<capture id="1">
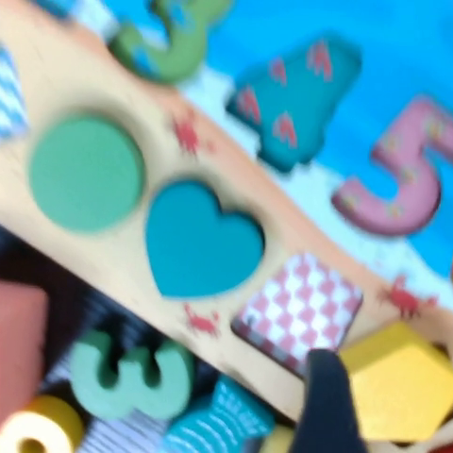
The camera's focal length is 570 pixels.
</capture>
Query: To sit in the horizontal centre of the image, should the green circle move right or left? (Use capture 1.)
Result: right
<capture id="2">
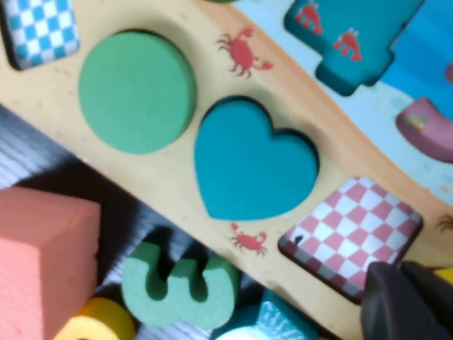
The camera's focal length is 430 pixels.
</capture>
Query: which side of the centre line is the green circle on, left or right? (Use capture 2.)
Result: left
